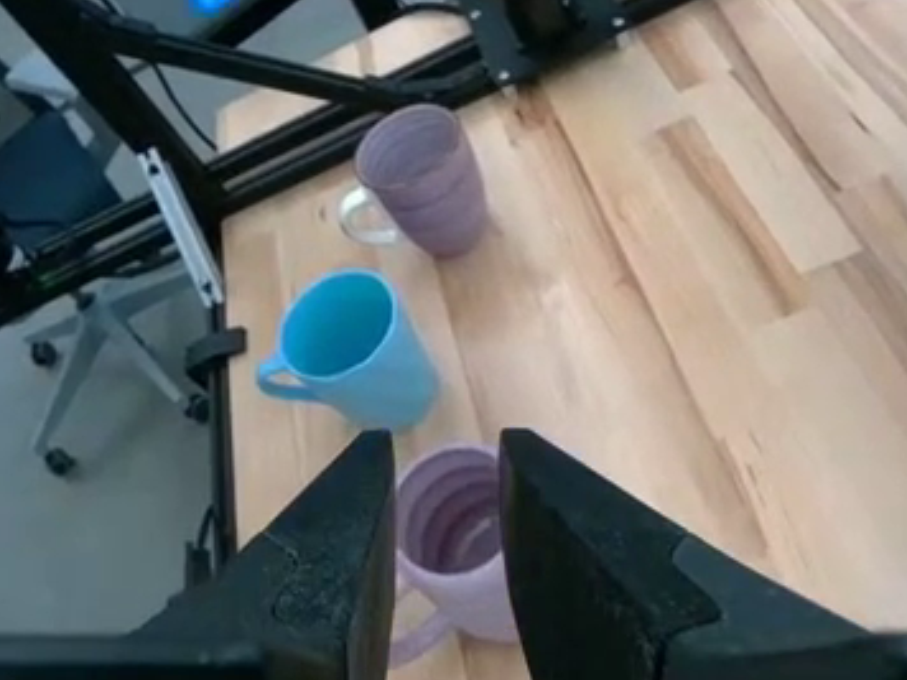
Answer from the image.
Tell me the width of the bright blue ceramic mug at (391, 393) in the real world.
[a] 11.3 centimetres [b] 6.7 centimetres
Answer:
a
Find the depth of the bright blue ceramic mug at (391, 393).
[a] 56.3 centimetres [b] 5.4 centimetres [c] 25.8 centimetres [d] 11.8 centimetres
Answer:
a
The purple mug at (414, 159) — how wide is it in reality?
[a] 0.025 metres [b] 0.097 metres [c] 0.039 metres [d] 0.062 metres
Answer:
b
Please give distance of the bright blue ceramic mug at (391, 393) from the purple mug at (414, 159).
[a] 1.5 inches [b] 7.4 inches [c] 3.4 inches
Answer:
b
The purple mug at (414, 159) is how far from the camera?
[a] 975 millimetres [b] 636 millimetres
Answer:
b
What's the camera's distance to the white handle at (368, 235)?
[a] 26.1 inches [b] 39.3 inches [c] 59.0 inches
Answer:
a
